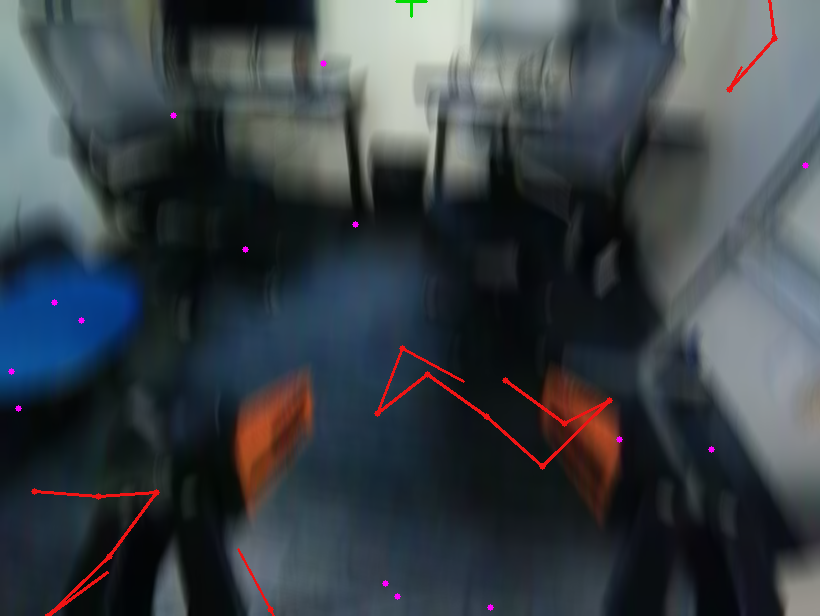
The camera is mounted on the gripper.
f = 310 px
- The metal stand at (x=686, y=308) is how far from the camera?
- 3.0 ft
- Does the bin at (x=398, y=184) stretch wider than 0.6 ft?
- Yes
